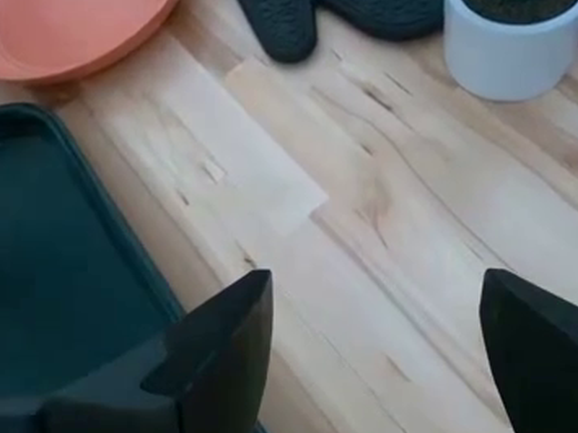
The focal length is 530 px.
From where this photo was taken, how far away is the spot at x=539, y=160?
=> About 357 mm.
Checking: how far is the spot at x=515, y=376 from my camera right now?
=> About 88 mm.
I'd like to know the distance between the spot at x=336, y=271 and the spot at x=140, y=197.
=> About 166 mm.
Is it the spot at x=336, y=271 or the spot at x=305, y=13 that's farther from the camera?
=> The spot at x=305, y=13.
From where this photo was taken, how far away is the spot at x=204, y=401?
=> About 68 mm.
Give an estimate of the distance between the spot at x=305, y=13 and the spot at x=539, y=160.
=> About 225 mm.
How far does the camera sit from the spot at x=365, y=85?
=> About 414 mm.
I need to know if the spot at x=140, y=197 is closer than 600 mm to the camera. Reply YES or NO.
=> YES.
